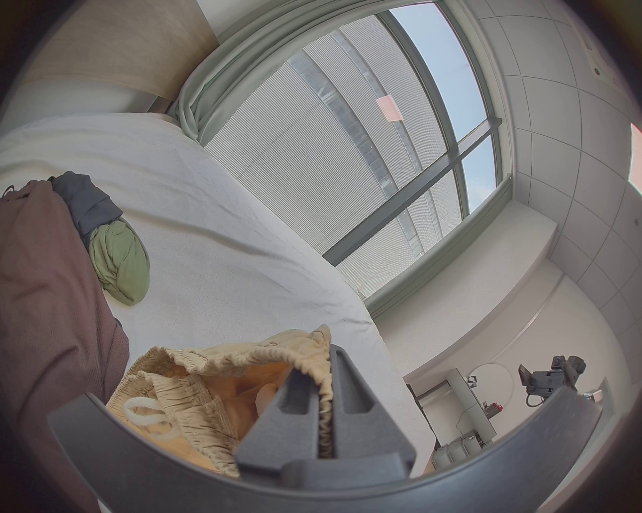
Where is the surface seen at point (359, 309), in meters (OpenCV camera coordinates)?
(0.300, 0.400, 1.258)

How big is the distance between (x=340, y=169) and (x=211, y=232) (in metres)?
1.066

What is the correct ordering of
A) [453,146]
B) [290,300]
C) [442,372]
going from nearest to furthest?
[290,300] < [453,146] < [442,372]

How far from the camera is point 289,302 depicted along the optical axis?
0.545m

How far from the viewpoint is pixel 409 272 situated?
5.713 feet

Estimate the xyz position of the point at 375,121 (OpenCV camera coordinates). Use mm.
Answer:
(401, -988, 1035)

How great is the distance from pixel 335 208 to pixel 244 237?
956 mm

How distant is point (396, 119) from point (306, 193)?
93.2 cm

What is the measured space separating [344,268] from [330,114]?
4.154ft

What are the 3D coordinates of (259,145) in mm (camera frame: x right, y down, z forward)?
(-387, -712, 959)

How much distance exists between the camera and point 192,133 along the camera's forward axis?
679 millimetres

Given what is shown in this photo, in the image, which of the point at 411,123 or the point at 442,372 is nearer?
the point at 411,123

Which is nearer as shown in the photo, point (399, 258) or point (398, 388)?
point (398, 388)

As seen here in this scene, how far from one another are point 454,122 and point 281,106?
159.5 cm

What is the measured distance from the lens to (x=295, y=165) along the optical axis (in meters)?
1.108

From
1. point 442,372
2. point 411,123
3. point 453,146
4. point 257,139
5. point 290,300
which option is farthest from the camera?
point 442,372

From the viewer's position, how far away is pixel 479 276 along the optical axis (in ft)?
5.046

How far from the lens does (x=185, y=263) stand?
0.989 feet

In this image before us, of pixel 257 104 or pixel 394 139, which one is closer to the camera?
pixel 257 104

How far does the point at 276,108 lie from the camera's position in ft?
2.781

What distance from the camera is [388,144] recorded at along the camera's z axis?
116.1cm

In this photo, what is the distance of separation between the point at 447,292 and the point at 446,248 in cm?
50.8

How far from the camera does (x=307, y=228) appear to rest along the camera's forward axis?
4.660 feet
